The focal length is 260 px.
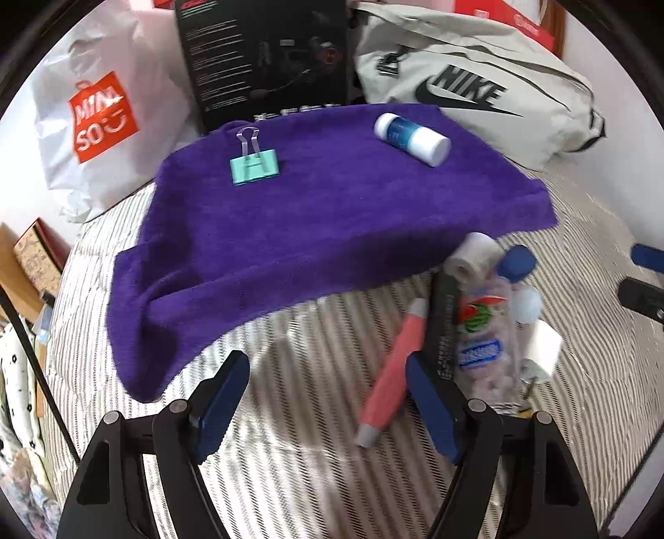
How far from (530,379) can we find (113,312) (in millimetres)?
257

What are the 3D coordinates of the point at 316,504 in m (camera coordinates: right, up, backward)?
(-0.006, -0.110, -0.094)

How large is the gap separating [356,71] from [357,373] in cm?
39.1

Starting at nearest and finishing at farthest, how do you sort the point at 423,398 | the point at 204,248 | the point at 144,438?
the point at 144,438 → the point at 423,398 → the point at 204,248

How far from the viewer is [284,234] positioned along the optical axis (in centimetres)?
18.0

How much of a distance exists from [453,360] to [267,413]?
4.02 inches

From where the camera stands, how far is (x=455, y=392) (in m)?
0.076

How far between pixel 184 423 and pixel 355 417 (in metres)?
0.086

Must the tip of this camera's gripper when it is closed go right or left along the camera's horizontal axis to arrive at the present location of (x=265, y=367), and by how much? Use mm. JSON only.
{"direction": "left", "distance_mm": 35}

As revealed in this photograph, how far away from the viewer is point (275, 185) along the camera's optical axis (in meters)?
0.212

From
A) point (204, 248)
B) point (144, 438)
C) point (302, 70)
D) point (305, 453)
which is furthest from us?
point (302, 70)

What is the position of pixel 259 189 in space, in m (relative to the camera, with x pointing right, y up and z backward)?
(-0.061, 0.087, -0.210)

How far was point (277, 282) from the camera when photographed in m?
0.132

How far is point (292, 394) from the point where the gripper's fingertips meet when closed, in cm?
3.0

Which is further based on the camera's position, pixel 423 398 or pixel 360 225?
pixel 360 225

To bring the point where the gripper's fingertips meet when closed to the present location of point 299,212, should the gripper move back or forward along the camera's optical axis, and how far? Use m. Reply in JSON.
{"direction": "forward", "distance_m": 0.061}

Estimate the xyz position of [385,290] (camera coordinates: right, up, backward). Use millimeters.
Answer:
(36, -2, -159)

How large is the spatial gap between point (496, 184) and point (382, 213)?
139 millimetres

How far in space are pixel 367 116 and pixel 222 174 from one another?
0.594ft

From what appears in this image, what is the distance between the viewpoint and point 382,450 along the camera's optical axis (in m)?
0.109

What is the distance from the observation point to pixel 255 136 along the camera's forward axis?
202 millimetres

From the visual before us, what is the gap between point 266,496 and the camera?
9.6 centimetres

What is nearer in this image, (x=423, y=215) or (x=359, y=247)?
(x=359, y=247)

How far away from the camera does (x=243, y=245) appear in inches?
6.91

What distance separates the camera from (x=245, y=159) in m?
0.209

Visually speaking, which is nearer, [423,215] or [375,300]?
[375,300]

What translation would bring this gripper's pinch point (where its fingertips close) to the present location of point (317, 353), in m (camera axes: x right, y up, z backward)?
(-0.006, -0.002, -0.009)
